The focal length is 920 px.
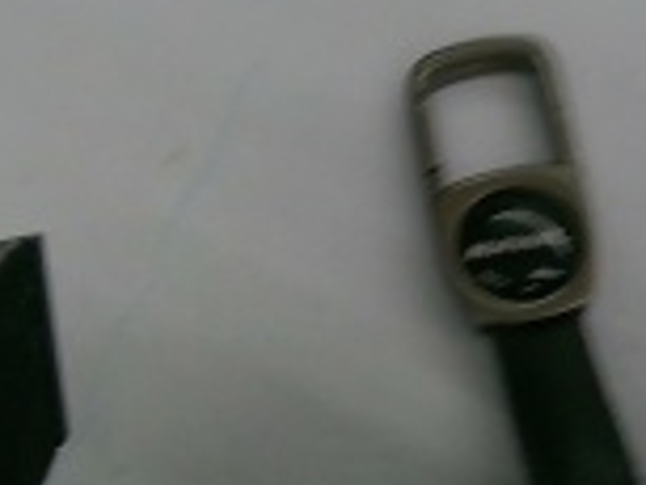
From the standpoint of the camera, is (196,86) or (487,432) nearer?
(487,432)

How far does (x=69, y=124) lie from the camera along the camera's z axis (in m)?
0.145

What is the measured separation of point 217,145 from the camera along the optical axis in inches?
5.49

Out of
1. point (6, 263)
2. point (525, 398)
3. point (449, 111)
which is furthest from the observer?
point (449, 111)

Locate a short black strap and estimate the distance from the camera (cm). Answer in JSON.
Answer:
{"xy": [563, 385], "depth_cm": 11.1}

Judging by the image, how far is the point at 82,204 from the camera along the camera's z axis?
0.456 ft

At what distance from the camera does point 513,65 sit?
13.5 centimetres

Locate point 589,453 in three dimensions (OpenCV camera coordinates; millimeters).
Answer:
(31, 25, 106)

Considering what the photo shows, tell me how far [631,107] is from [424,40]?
33mm

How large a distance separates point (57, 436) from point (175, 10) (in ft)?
0.254

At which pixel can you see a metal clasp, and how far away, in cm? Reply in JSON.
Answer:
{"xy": [496, 166], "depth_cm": 12.9}

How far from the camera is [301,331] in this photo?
0.127m

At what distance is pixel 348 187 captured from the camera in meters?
0.134

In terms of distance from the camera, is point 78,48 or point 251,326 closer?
point 251,326

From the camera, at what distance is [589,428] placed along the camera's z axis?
4.24 inches

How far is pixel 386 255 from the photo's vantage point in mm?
129

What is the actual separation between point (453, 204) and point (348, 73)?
31 millimetres

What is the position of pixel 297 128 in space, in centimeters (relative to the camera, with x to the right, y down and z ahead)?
(-0.4, -1.7, 13.8)

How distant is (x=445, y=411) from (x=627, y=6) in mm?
68
